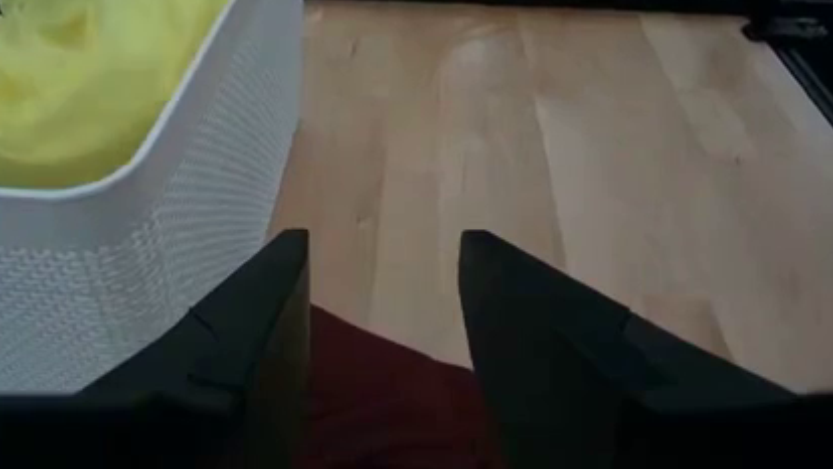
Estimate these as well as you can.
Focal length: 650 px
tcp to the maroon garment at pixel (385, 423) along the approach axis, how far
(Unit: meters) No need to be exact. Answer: 0.18
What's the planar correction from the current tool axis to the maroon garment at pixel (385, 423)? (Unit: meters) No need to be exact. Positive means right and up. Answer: (0.02, -0.20)
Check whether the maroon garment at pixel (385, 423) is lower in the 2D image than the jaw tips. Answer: yes
